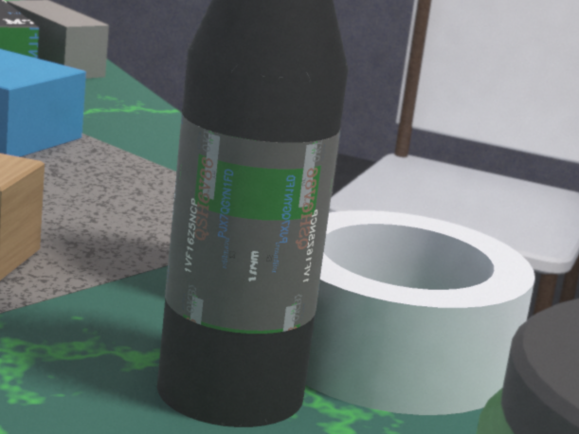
Input: the depth at the block near (67, 36)?
[1] 0.939 m
[2] 1.671 m
[3] 0.527 m
[4] 0.296 m
Output: 1
Input: I need to know: is the spot at pixel (496, 231) over 5 m from the camera?
[1] Yes
[2] No
Output: 2
Input: depth of the spot at pixel (389, 197)
[1] 1.059 m
[2] 2.258 m
Output: 2
Input: The spot at pixel (570, 342) and the block near (67, 36): distance?
[1] 0.747 m
[2] 0.523 m
Output: 1
Input: Please tell me the depth of the spot at pixel (547, 418) as seen from the camera.
[1] 0.374 m
[2] 0.131 m
[3] 0.078 m
[4] 0.222 m
Output: 4
Input: Please verify whether the lens is less than 0.3 m from the spot at pixel (497, 276).
[1] No
[2] Yes
Output: 1
